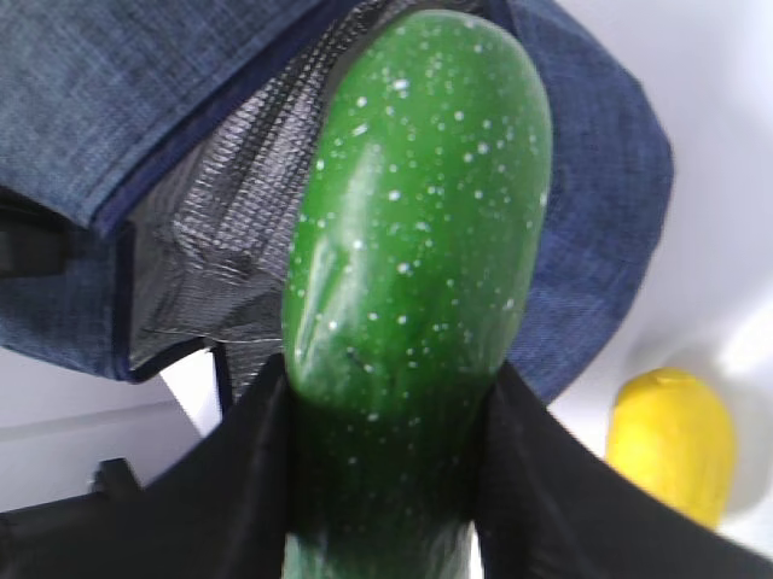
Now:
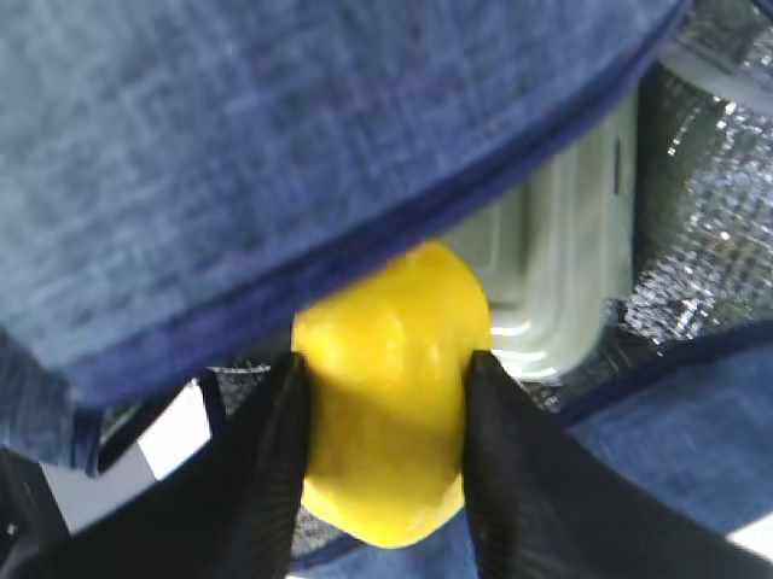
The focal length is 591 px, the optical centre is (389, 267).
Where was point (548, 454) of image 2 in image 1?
on the gripper
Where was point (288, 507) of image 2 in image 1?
on the gripper
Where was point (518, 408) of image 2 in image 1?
on the gripper
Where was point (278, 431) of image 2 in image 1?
on the gripper
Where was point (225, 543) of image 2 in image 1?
on the gripper
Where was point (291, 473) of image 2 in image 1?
on the gripper
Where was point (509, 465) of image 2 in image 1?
on the gripper
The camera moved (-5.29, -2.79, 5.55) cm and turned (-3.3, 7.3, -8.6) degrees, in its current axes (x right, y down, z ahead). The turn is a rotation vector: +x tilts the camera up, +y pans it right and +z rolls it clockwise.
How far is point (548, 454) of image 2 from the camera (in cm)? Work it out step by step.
Match in image 1: it moves with the camera, so can't triangulate
Depth ≈ 8.0 cm
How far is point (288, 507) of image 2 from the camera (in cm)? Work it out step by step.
Match in image 1: it moves with the camera, so can't triangulate
Depth ≈ 9.1 cm
